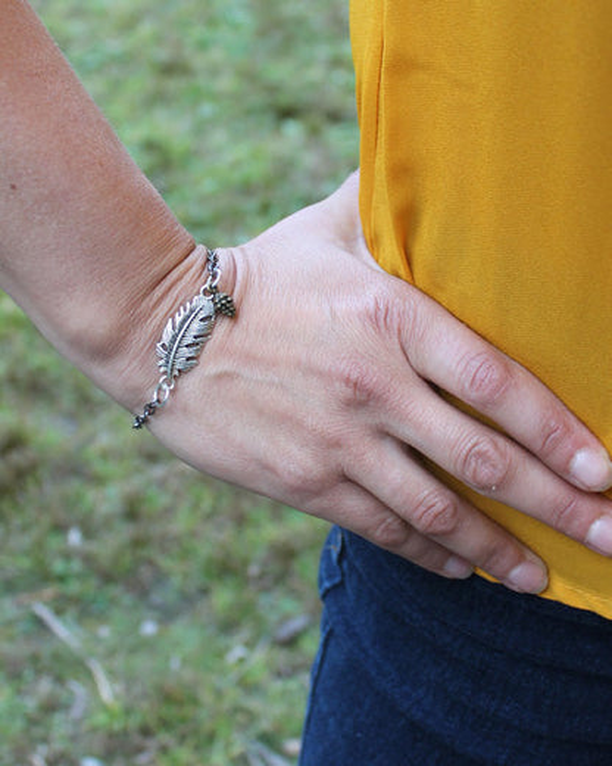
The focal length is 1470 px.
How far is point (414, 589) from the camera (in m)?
0.454
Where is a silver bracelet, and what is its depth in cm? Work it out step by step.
Position in the image: (187, 336)
Opposite edges: (139, 429), (218, 255)
Span in the image = sqrt((218 - 139)^2 + (429 - 255)^2) = 191 px
Real span: about 5.6 cm
Depth = focal length * real span / span in the image = 1470 * 5.6 / 191 = 43.1 cm
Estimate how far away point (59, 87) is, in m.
0.413
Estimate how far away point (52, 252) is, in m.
0.417
